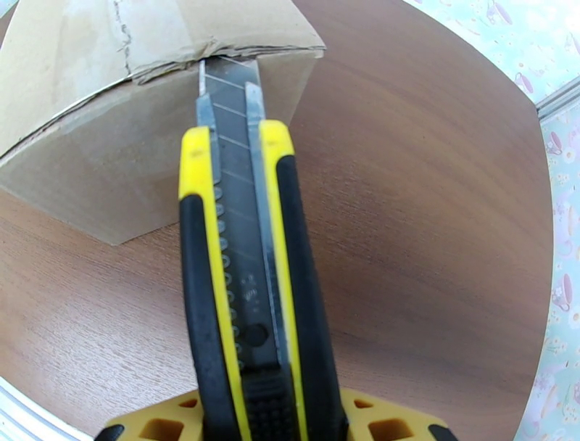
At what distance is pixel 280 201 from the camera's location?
2.82 inches

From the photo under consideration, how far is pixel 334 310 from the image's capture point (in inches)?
9.47

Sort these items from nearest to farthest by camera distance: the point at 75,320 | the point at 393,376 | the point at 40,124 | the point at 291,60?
the point at 40,124 → the point at 291,60 → the point at 75,320 → the point at 393,376

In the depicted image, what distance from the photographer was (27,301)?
0.19 metres

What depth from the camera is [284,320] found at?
6.7cm

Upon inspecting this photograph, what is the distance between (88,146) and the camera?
8.6cm

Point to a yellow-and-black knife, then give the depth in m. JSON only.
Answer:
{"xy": [246, 276], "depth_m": 0.069}

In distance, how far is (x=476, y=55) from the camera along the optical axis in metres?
0.37

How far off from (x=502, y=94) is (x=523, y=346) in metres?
0.41

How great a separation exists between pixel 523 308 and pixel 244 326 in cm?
40.3

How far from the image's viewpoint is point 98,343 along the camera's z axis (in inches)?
7.82

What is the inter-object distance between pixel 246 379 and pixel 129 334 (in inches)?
7.23

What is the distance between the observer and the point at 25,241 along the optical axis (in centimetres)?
19.6

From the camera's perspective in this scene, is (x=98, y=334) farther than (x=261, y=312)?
Yes

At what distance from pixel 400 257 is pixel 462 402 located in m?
0.19

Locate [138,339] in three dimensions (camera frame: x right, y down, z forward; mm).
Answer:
(-110, 74, 207)

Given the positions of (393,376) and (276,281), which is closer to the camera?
(276,281)

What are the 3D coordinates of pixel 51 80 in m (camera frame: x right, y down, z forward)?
(-0.083, -0.059, 0.071)
